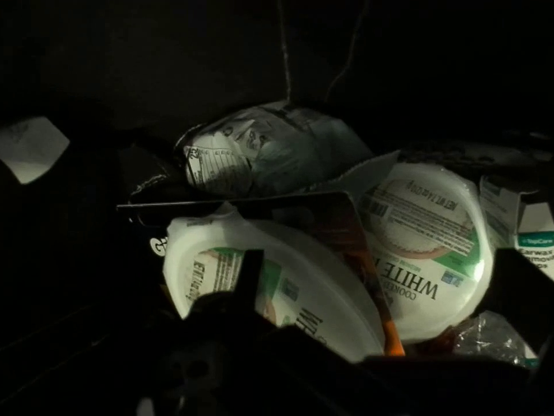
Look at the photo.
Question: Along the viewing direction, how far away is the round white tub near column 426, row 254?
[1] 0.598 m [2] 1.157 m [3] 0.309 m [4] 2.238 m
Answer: [3] 0.309 m

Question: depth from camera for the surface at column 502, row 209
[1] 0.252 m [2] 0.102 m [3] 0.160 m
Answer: [1] 0.252 m

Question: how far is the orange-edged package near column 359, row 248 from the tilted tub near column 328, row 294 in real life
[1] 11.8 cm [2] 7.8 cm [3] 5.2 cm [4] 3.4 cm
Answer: [4] 3.4 cm

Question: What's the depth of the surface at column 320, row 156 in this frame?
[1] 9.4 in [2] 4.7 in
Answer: [1] 9.4 in

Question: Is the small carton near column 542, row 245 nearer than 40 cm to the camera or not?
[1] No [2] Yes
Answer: [2] Yes

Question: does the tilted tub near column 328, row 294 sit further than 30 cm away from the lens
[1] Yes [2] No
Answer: [2] No

